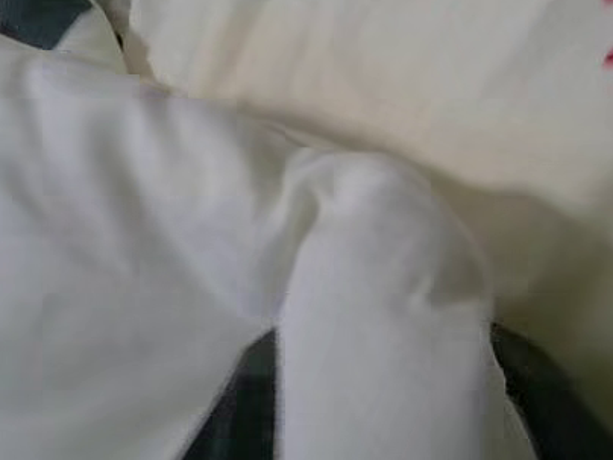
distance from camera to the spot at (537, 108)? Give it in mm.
About 109 millimeters.
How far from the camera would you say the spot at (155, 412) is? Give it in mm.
About 116 millimeters.
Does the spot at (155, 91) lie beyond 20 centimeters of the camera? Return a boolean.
False
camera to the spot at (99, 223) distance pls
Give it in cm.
About 11.4 centimeters.
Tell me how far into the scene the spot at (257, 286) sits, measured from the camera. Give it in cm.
About 10.2 centimeters.
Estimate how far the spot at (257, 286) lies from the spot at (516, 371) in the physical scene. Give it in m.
About 0.044 meters.
